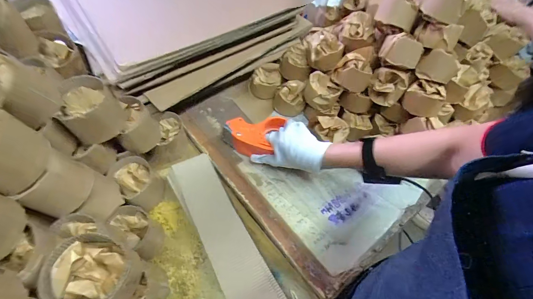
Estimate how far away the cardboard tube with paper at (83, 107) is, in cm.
45.9
